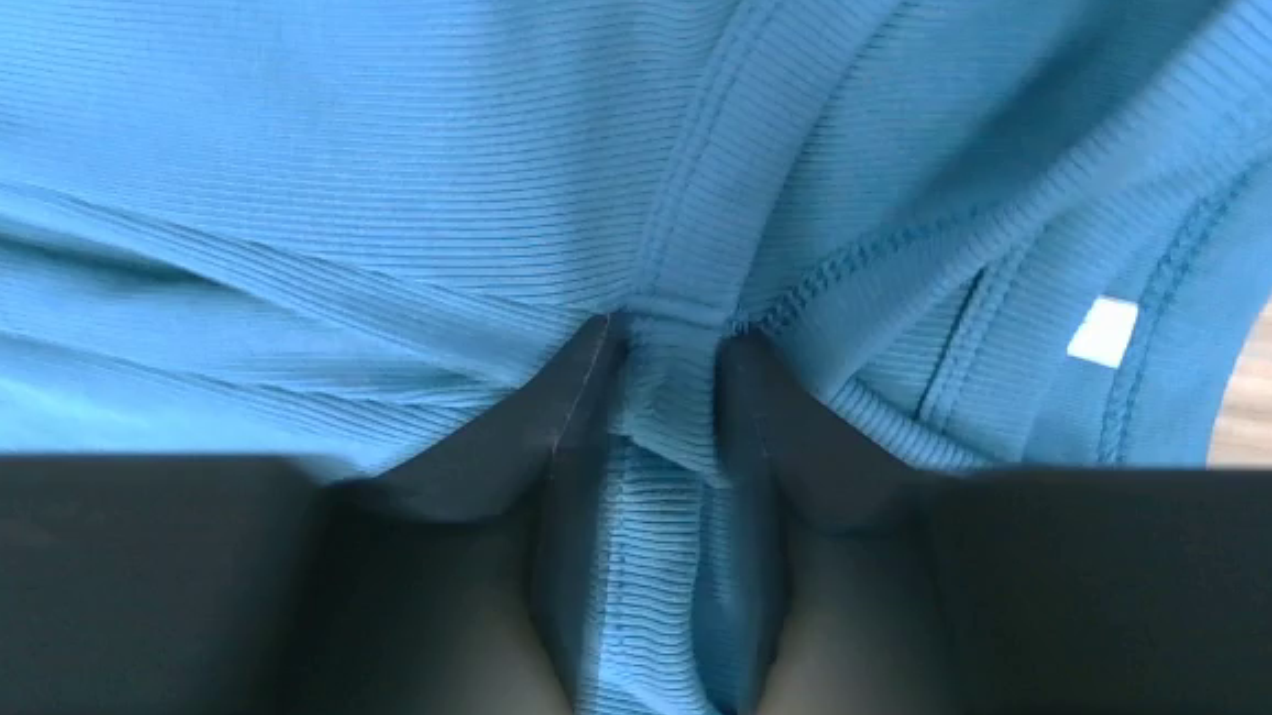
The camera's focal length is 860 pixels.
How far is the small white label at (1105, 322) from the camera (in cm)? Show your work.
Physical size ≈ 1.2 cm
Endpoints: (1093, 361), (1114, 297)
Size in the image = √((1114 − 1093)² + (361 − 297)²) = 67 px
Depth = focal length × physical size / size in the image = 860 × 1.2 / 67 = 15.4 cm
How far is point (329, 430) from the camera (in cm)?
17.1
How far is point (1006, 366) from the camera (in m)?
0.145
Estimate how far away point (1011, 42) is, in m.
0.127
